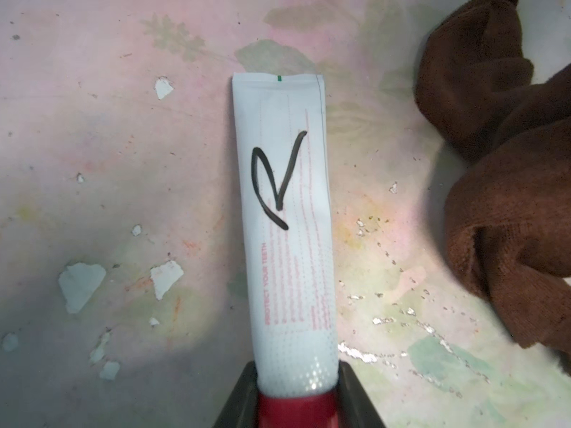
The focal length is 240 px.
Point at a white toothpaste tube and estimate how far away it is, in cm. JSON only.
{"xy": [279, 104], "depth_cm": 12.8}
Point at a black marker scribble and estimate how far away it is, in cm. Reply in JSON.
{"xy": [257, 153], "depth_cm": 11.6}
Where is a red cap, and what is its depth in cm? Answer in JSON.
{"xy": [307, 412], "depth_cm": 7.8}
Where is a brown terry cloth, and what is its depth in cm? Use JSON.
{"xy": [555, 137], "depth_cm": 10.3}
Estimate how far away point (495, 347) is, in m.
0.130
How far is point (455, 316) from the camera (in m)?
0.129
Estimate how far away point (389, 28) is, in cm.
15.8
